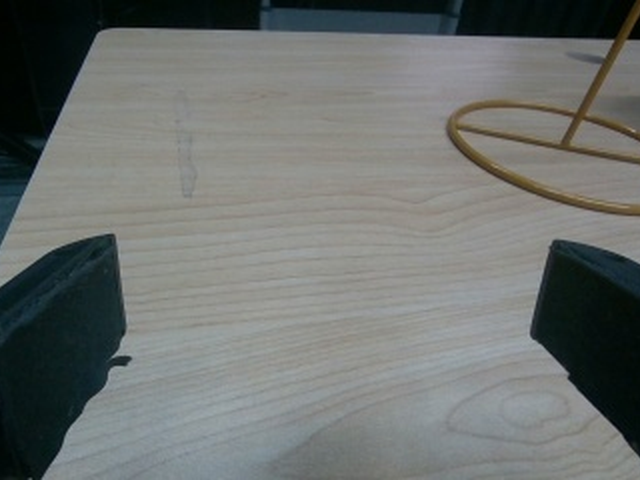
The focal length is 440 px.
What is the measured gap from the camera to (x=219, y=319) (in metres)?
0.162

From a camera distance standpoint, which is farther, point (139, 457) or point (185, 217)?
point (185, 217)

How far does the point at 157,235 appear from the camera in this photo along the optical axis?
7.72 inches

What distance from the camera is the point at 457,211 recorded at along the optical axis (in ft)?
0.784

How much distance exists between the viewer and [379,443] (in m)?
0.132

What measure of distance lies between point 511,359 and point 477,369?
0.015m

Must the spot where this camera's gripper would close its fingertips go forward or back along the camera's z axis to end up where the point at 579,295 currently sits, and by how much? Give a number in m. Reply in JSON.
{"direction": "back", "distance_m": 0.031}

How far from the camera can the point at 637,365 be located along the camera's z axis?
0.233 feet

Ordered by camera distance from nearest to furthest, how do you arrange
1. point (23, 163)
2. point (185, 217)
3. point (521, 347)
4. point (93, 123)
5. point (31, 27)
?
point (521, 347) → point (185, 217) → point (93, 123) → point (31, 27) → point (23, 163)

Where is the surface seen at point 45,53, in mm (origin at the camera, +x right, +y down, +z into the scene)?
(-801, -546, 1201)

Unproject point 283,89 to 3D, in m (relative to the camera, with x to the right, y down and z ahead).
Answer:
(-0.031, -0.125, 0.358)

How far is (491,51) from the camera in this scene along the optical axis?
525 mm

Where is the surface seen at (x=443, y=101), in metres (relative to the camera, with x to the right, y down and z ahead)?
(0.103, -0.117, 0.374)

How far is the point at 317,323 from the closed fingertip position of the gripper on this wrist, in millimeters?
58

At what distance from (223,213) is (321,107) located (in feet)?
0.513

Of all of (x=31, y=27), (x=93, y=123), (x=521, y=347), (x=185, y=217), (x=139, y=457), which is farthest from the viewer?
(x=31, y=27)

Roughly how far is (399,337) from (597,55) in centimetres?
56.8

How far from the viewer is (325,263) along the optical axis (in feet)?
0.637

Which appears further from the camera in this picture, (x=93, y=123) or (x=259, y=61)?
(x=259, y=61)

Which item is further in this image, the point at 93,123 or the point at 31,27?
the point at 31,27

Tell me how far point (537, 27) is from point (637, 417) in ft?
9.024

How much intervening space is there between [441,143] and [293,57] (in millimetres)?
202

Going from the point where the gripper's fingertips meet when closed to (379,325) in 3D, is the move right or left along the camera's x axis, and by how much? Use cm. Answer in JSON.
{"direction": "right", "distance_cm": 2.1}

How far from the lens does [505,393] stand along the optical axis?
0.499 ft

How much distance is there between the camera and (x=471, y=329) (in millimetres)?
173

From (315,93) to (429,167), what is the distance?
134mm

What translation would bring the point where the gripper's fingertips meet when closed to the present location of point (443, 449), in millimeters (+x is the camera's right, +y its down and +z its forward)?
(36, 56, 20)
